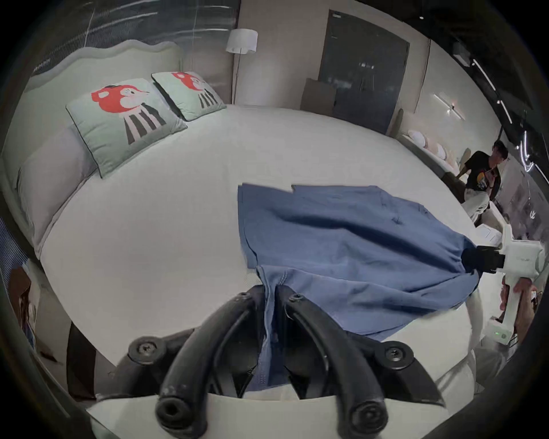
Compute the depth of the crumpled blue cotton T-shirt located at (350, 245) in camera coordinates.
(A) 20 cm
(B) 10 cm
(C) 14 cm
(D) 7 cm
A
Compute the depth of point (155, 109) in camera coordinates.
(A) 40 cm
(B) 21 cm
(C) 147 cm
(D) 77 cm
A
Compute the depth of point (224, 129) in camera coordinates.
(A) 55 cm
(B) 22 cm
(C) 13 cm
(D) 34 cm
A
Compute the depth of point (202, 248) in camera coordinates.
(A) 44 cm
(B) 20 cm
B
Compute the depth of point (257, 142) in camera coordinates.
(A) 80 cm
(B) 47 cm
(C) 27 cm
B
